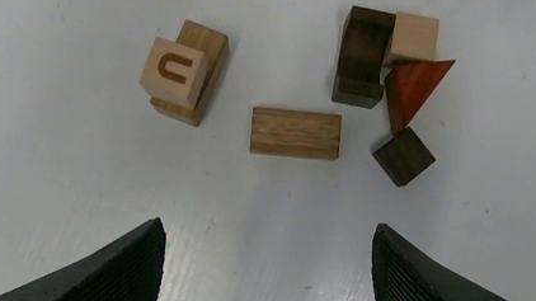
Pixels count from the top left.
[request] When the gripper slides sideways to push the tan block @ x=175, y=71, which side of the gripper leads, left or right, from the camera's view?
A: left
B: right
[reply] A: left
[request] Sweeping your gaze from the left side of the picture, which of the dark block @ x=404, y=156 or the tan block @ x=175, y=71 would you notice earlier?
A: the dark block
B: the tan block
[reply] B: the tan block
